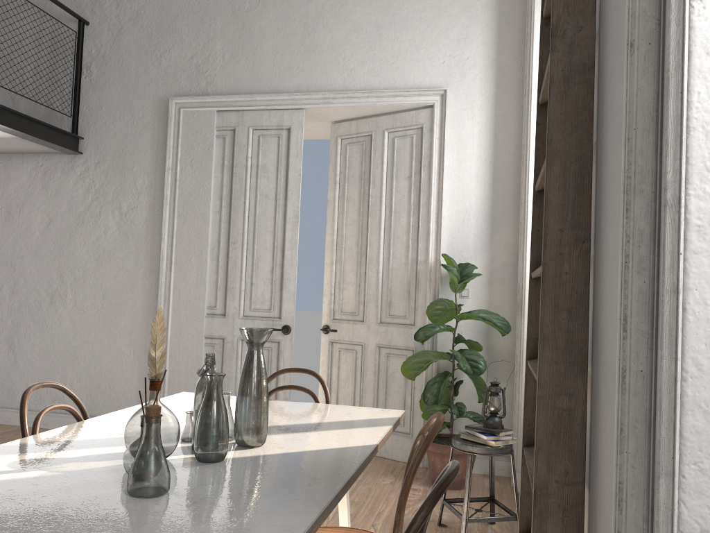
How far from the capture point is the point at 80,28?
17.9 ft

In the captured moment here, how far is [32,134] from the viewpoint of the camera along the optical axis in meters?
4.91

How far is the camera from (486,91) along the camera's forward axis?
4755 mm

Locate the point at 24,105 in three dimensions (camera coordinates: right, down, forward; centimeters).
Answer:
(-305, -153, 568)

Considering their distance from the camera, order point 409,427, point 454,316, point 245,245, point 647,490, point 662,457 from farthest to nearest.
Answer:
1. point 245,245
2. point 409,427
3. point 454,316
4. point 647,490
5. point 662,457

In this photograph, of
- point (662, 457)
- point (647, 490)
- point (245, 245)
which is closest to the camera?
point (662, 457)

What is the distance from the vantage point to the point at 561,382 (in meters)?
1.32

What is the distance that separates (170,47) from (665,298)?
5.43 m

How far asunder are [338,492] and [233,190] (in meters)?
3.95

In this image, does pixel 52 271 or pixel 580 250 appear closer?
pixel 580 250

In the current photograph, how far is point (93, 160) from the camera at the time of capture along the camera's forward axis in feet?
18.0

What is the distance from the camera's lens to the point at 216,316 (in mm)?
5169

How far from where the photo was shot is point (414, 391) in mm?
4807

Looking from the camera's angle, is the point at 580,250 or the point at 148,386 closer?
the point at 580,250

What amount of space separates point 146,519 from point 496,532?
8.57ft

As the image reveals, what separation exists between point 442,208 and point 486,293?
0.74 m

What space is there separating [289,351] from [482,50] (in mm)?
2831

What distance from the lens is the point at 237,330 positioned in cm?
513

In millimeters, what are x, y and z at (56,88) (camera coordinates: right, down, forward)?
(-2724, -1671, 5611)

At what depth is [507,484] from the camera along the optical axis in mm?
4372

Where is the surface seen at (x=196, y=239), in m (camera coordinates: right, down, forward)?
(-1.35, -0.28, 5.23)

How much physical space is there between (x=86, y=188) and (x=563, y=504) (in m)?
5.21

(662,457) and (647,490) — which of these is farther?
(647,490)
